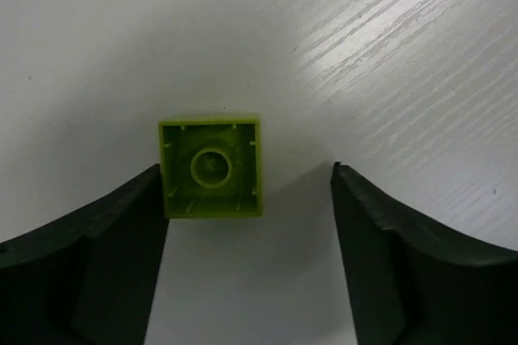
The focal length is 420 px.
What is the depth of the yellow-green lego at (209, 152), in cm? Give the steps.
Real size ≈ 3.1 cm
Endpoints: (208, 117), (213, 217)
Size in pixels = √((213 − 208)² + (217 − 117)²) = 100 px
Distance = focal length × real size / size in pixels = 420 × 3.1 / 100 = 13.0 cm
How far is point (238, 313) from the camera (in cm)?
15.8
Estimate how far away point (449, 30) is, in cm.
14.4
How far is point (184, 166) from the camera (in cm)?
13.9
